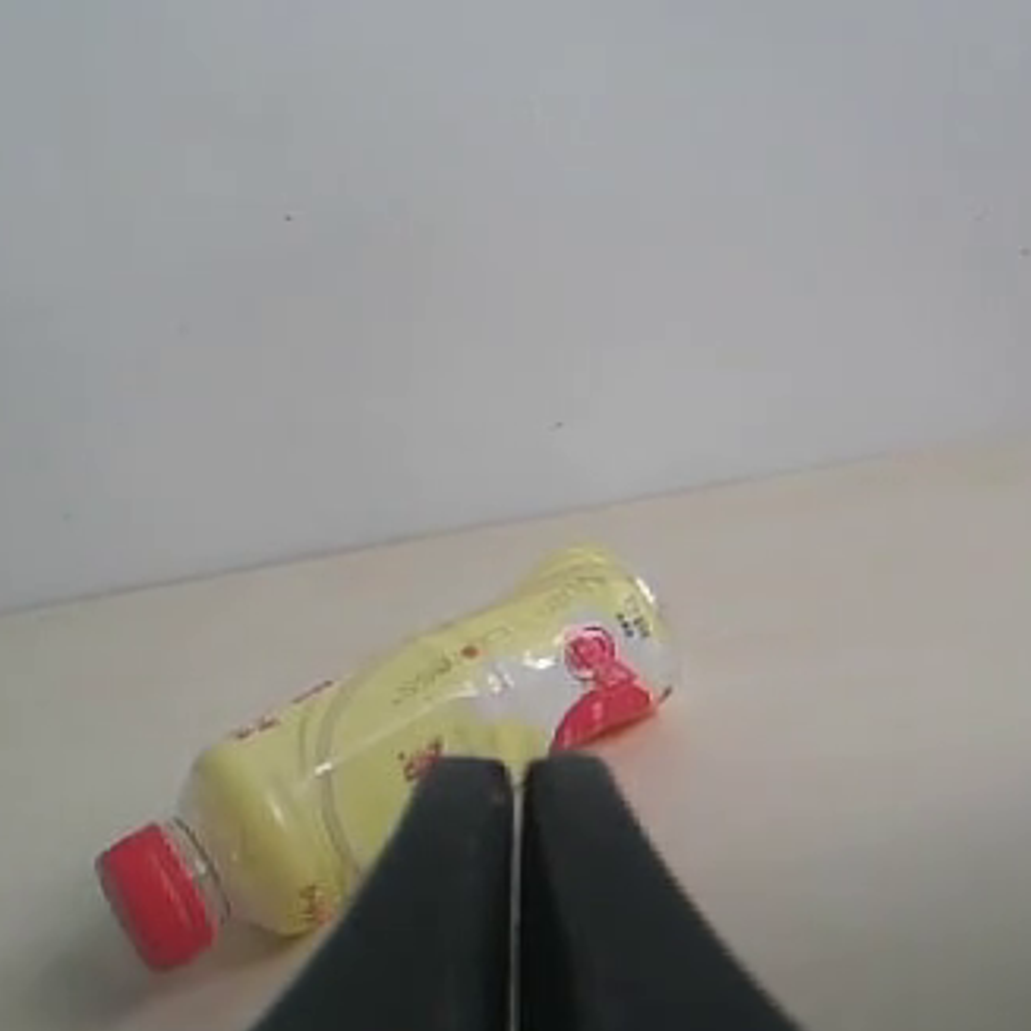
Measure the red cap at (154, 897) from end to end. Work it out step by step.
Real size ≈ 3.8 cm
Endpoints: (123, 841), (190, 959)
Size in the image = √((190 − 123)² + (959 − 841)²) = 136 px
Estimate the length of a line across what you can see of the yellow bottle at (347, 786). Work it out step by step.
Real size ≈ 18.9 cm
Endpoints: (120, 919), (657, 607)
Size in the image = √((657 − 120)² + (919 − 607)²) = 621 px
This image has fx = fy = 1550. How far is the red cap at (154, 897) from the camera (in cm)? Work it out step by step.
Depth = focal length × real size ÷ size in the image = 1550 × 3.8 ÷ 136 = 43.3 cm
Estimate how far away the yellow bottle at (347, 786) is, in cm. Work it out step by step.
Depth = focal length × real size ÷ size in the image = 1550 × 18.9 ÷ 621 = 47.2 cm
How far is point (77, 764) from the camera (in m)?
0.602
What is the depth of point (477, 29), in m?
0.613
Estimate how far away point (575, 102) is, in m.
0.622
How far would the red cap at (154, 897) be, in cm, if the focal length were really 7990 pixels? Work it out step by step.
Depth = focal length × real size ÷ size in the image = 7990 × 3.8 ÷ 136 = 223.2 cm
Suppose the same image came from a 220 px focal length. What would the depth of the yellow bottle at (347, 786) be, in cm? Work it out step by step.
Depth = focal length × real size ÷ size in the image = 220 × 18.9 ÷ 621 = 6.7 cm
